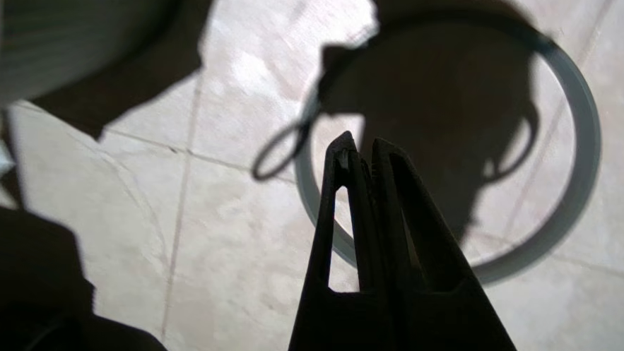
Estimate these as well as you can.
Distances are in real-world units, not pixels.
The spot at pixel (110,200) from the spot at pixel (239,270), distance?
around 14.7 cm

The spot at pixel (572,73) from the spot at pixel (525,21), distance?
around 5.8 cm

The spot at pixel (43,335) from the spot at pixel (511,11), distance?
around 53.5 cm

distance from camera to the spot at pixel (239,270)?
around 48.0 cm

Given the spot at pixel (577,127) and the spot at pixel (110,200), return the one closer to the camera.
the spot at pixel (577,127)

which one closer to camera, the spot at pixel (43,335) or the spot at pixel (572,73)?
the spot at pixel (572,73)

